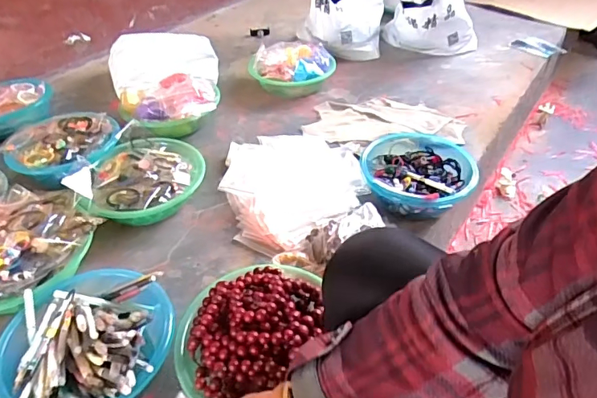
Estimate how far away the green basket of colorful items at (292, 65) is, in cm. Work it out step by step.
Endpoints: (248, 69), (336, 69)
Physical size ≈ 24.6 cm
Apparent size = 336 - 248 = 88 px
Focal length ≈ 470 px
Depth = focal length × physical size / apparent size = 470 × 24.6 / 88 = 131.4 cm
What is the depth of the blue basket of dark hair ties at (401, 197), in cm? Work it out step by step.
Endpoints: (360, 171), (479, 171)
Physical size ≈ 24.8 cm
Apparent size = 479 - 360 = 119 px
Depth = focal length × physical size / apparent size = 470 × 24.8 / 119 = 97.9 cm
